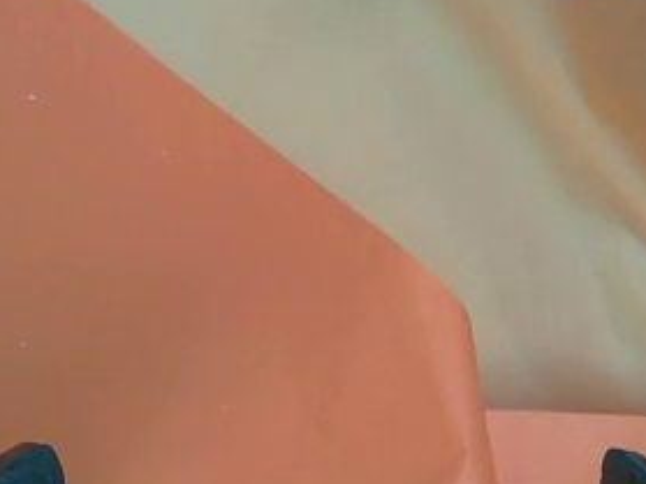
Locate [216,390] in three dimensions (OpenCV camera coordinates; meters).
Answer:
(-0.032, 0.044, 0.267)

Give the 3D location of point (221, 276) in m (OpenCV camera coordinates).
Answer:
(-0.031, 0.011, 0.280)

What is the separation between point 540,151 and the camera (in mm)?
336

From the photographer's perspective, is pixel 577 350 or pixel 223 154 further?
pixel 577 350

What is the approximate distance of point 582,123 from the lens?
34.7cm

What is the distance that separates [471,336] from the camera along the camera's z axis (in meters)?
0.302

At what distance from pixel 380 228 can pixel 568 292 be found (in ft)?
0.239

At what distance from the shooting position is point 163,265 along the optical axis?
0.902 feet

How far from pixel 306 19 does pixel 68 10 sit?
79 millimetres

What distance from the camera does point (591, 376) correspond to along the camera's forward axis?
313 mm

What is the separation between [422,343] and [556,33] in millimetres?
139

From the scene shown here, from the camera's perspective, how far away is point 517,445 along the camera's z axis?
295 millimetres

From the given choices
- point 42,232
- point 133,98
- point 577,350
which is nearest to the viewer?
point 42,232

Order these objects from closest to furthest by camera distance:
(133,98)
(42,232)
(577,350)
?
1. (42,232)
2. (133,98)
3. (577,350)

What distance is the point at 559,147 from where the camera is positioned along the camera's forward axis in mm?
340

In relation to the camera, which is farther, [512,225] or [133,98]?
[512,225]

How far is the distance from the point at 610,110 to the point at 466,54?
6.1 centimetres

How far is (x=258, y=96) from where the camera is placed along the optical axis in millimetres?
305

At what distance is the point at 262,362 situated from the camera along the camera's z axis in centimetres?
27.5

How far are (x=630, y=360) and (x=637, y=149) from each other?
83 millimetres

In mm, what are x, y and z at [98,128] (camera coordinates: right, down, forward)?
(-68, -34, 282)

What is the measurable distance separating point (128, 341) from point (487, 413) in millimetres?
119

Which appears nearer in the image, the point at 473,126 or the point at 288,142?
the point at 288,142
